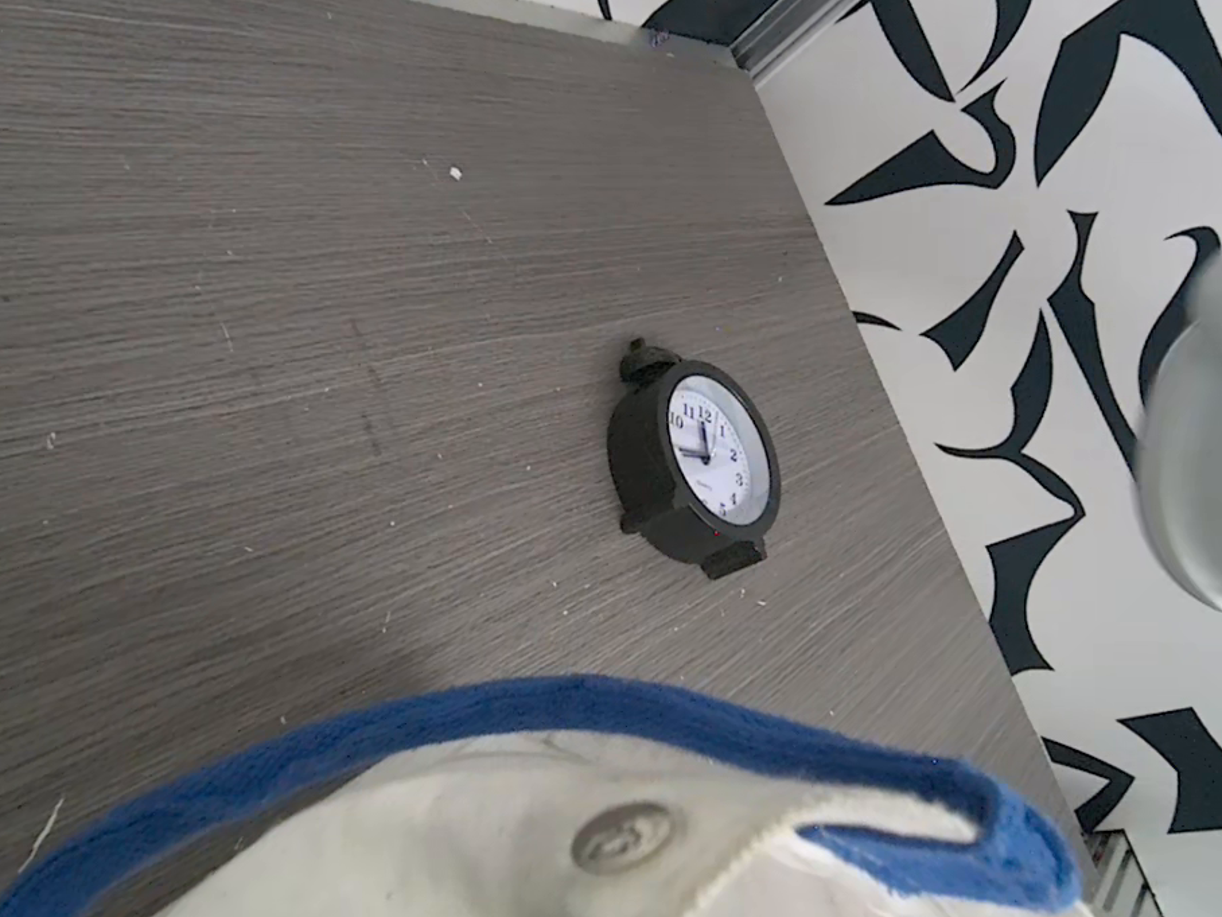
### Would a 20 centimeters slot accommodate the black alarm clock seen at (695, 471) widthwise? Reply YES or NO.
YES

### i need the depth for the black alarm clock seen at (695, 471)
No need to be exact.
Around 49 centimeters.

